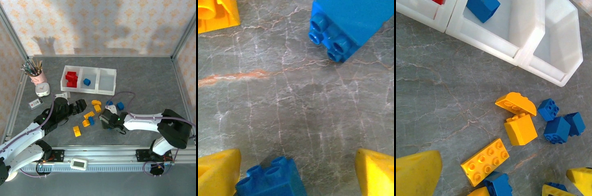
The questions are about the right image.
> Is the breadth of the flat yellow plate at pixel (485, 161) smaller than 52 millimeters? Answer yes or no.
Yes.
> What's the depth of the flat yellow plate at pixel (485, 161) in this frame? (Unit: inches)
8.4 inches.
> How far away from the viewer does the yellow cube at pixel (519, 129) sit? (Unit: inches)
9.3 inches.
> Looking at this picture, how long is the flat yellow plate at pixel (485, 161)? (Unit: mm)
64 millimeters.
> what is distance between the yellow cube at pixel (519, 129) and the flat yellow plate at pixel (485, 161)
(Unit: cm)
6.4 centimeters.
